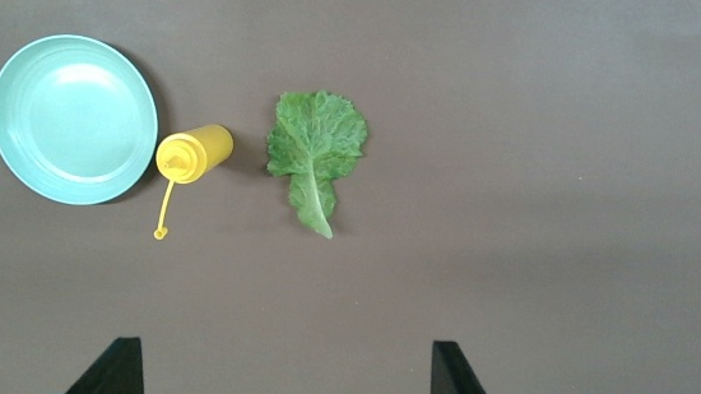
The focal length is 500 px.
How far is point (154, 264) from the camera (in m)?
0.63
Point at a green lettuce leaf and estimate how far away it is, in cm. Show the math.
Location: (314, 139)
Edge pixels: (291, 205), (332, 93)
Size in the image = √((332 - 291)² + (205 - 93)²) = 119 px
True size ≈ 14.2 cm
Depth = focal length · true size / size in the image = 500 · 14.2 / 119 = 59.7 cm
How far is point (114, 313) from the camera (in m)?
0.65
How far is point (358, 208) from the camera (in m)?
0.61
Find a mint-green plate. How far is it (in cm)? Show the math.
Location: (73, 121)
Edge pixels: (11, 57), (136, 181)
Size in the image = √((136 - 11)² + (181 - 57)²) = 176 px
True size ≈ 19.9 cm
Depth = focal length · true size / size in the image = 500 · 19.9 / 176 = 56.5 cm
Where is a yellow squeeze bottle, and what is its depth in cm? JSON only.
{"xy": [196, 153], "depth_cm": 45.4}
